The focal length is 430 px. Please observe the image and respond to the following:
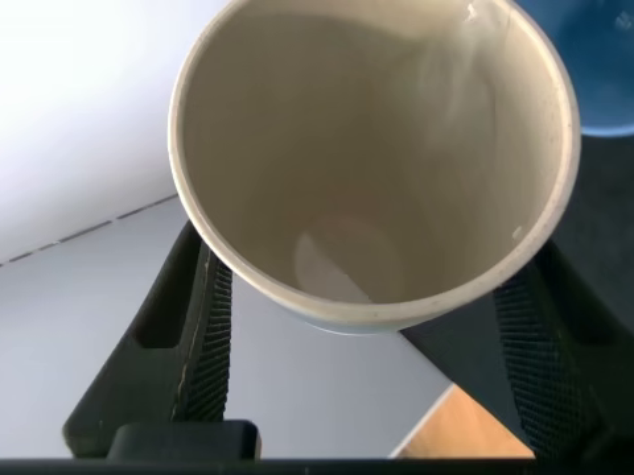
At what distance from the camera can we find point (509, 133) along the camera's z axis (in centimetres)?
10.3

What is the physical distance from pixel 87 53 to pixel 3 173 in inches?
5.60

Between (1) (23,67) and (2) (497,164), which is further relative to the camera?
(1) (23,67)

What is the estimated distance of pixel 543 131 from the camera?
0.293 ft

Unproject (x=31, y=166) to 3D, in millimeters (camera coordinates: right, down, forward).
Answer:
(-282, -70, 418)

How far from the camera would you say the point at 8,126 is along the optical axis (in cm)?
37.7

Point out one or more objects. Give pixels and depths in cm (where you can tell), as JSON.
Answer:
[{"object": "light blue cup", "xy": [630, 73], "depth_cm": 19.5}, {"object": "tumbler", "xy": [373, 158]}]

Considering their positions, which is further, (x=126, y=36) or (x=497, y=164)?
(x=126, y=36)

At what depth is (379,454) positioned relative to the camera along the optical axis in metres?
0.396

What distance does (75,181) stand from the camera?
46.0 cm

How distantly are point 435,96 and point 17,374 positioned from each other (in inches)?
18.09

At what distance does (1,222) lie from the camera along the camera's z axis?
438 mm

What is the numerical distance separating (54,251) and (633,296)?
0.552 m

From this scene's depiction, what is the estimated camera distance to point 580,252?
0.281m

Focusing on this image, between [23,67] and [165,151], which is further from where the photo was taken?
[165,151]

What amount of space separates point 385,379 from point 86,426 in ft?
1.320

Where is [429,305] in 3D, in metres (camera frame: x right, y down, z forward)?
(0.018, 0.011, 0.069)

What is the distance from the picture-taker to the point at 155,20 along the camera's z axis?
1.295 feet
